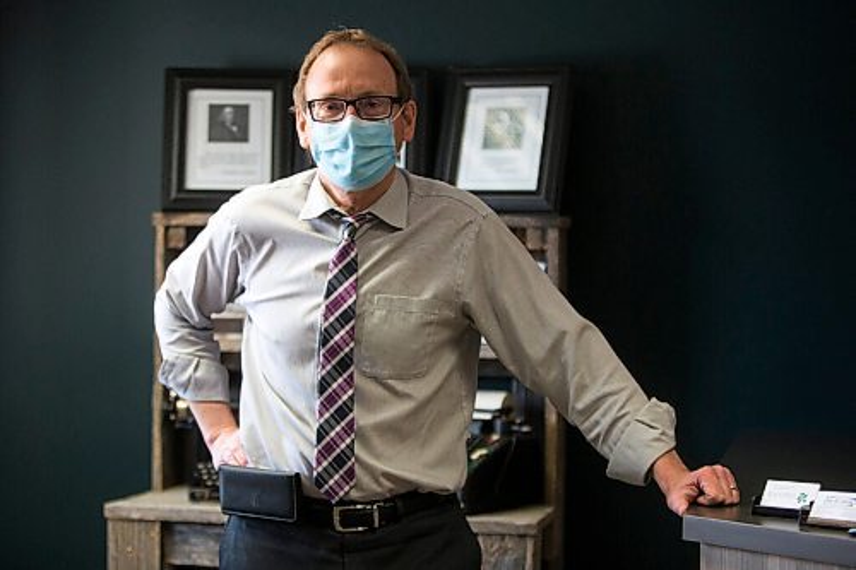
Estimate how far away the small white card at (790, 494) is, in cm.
224.6
